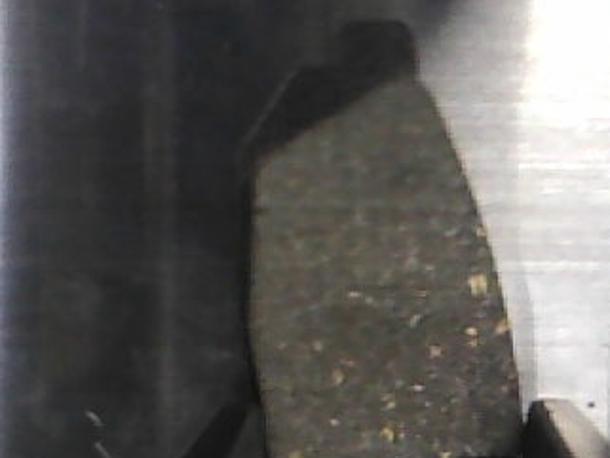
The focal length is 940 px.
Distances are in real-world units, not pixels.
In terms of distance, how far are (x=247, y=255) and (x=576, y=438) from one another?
2.01 inches

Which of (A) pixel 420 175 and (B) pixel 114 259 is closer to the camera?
(A) pixel 420 175

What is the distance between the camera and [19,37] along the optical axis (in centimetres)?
13.7

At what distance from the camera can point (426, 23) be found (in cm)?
13.4

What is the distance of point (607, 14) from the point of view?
5.41 inches

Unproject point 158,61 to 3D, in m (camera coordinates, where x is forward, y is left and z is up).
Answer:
(0.137, 0.021, 0.024)

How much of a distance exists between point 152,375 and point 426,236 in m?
0.05

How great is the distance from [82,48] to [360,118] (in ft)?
0.14

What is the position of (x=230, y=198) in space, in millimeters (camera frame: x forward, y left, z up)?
(139, 11, 4)

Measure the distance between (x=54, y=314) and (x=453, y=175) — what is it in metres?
0.06

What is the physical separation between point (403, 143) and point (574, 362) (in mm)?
52

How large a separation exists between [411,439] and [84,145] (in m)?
0.06

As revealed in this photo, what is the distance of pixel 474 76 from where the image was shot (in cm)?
13.7

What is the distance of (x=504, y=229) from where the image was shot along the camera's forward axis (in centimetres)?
14.2

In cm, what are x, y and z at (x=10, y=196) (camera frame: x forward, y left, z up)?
(13.9, 4.2, 0.5)

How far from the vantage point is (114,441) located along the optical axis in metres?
0.14

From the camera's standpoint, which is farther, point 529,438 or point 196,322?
point 196,322

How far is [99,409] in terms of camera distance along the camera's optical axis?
144 mm

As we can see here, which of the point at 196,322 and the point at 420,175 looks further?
the point at 196,322

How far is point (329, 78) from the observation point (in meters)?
0.12

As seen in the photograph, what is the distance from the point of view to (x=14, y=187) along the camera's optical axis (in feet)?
0.46
